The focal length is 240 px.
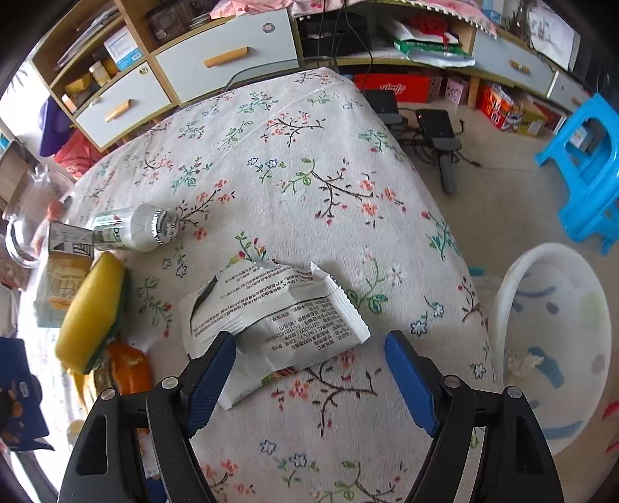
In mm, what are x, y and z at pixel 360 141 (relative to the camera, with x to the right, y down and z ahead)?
(39, -104, 166)

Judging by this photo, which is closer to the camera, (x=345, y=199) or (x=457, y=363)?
(x=457, y=363)

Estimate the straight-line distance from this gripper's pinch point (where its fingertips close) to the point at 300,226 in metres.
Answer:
0.068

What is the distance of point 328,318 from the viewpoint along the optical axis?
0.119 meters

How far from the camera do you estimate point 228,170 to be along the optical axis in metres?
0.175

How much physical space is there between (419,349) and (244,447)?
11.1cm

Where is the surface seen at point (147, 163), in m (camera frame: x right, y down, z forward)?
(-0.188, -0.125, 0.207)

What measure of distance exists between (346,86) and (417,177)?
0.502 feet

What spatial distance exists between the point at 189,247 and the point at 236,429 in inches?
4.91

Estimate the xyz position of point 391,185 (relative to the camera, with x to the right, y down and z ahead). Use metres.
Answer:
(0.055, -0.059, 0.148)

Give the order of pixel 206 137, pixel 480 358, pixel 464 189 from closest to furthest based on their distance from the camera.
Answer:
pixel 480 358 → pixel 206 137 → pixel 464 189

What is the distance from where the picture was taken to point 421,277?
125mm

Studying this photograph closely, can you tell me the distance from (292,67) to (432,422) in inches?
28.95

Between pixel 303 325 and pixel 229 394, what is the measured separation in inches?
2.31

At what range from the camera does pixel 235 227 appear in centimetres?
15.4

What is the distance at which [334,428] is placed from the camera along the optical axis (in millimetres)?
104

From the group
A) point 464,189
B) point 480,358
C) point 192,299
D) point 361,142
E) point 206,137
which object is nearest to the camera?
point 480,358

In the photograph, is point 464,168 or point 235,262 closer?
point 235,262

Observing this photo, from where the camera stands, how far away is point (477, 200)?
0.483 meters

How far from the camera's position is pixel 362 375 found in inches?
4.42

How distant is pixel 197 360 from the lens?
8.6 centimetres

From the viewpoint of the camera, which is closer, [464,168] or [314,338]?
[314,338]

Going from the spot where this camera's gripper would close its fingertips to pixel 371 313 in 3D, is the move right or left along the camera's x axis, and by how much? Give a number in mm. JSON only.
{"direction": "right", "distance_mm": 31}

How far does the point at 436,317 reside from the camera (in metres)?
0.116

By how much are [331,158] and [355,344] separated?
0.130 m

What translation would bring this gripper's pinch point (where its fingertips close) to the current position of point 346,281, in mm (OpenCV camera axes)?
(19, -32, 2)

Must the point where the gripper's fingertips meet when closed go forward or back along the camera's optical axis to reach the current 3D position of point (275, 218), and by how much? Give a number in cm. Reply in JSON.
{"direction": "forward", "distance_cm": 2.2}
